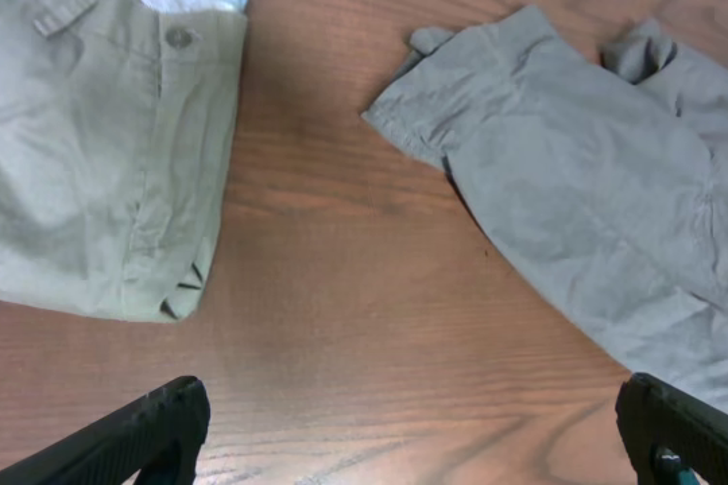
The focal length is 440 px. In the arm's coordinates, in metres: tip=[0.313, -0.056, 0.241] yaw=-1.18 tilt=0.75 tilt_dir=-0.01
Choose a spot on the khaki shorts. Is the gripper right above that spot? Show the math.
Khaki shorts: at (89, 160)
Spot straight below the gripper: (294, 358)
Error right in the picture ≈ -0.139 m
Error up in the picture ≈ 0.122 m
Picture right, in the arm's axes = (cos(yaw), sin(yaw)) = (cos(-1.18), sin(-1.18)) = (0.381, -0.925)
Picture up, in the arm's axes = (-sin(yaw), cos(yaw)) = (0.925, 0.381)
Move = error right × picture right + error up × picture up = -0.139 × (0.381, -0.925) + 0.122 × (0.925, 0.381) = (0.060, 0.175) m
Goal = tip + move = (0.313, -0.056) + (0.060, 0.175) = (0.373, 0.119) m
Length of the move = √(0.060² + 0.175²) = 0.185 m
Lined up (within 0.02 m)? 0.185 ≥ 0.02, so no
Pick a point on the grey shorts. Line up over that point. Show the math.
Grey shorts: at (627, 202)
Spot straight below the gripper: (294, 358)
Error right in the picture ≈ 0.316 m
Error up in the picture ≈ 0.154 m
Picture right, in the arm's axes = (cos(yaw), sin(yaw)) = (cos(-1.18), sin(-1.18)) = (0.381, -0.925)
Picture up, in the arm's axes = (-sin(yaw), cos(yaw)) = (0.925, 0.381)
Move = error right × picture right + error up × picture up = 0.316 × (0.381, -0.925) + 0.154 × (0.925, 0.381) = (0.263, -0.234) m
Goal = tip + move = (0.313, -0.056) + (0.263, -0.234) = (0.576, -0.290) m
Length of the move = √(0.263² + (-0.234)²) = 0.352 m
Lined up to begin with (within 0.02 m)? 0.352 ≥ 0.02, so no
